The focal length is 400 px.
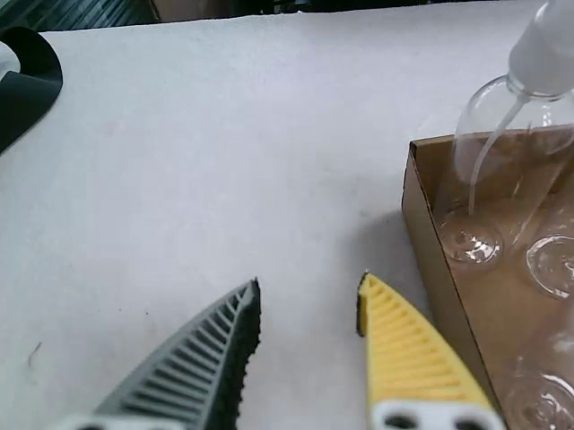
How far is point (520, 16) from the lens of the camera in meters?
0.39

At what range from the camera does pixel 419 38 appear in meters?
0.38

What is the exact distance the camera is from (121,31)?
17.69 inches

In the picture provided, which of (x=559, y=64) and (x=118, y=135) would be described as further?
(x=118, y=135)

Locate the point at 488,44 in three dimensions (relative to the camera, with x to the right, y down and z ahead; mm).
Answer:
(181, -156, 367)

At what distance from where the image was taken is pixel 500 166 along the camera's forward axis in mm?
166

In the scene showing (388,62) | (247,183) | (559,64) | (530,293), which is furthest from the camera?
(388,62)

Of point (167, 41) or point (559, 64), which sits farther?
point (167, 41)

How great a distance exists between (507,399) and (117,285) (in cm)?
21.3

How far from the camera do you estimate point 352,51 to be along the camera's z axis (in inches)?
14.97

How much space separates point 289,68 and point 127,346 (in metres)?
0.27

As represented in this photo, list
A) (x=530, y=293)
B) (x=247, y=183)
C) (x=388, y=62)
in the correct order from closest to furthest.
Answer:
(x=530, y=293), (x=247, y=183), (x=388, y=62)

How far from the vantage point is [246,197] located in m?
0.28

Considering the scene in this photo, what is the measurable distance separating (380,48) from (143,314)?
0.31 metres

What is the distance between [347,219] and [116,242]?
151mm

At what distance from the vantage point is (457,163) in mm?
182

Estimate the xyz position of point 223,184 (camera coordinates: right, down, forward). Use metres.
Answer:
(-0.045, -0.023, 0.288)

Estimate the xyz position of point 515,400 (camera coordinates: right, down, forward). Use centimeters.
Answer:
(10.0, 8.1, 17.8)

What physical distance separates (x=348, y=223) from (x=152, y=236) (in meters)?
0.13

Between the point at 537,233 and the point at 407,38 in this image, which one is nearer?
the point at 537,233

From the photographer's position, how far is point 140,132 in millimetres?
335

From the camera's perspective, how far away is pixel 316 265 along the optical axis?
9.40 inches

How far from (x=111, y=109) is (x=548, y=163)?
1.096 ft
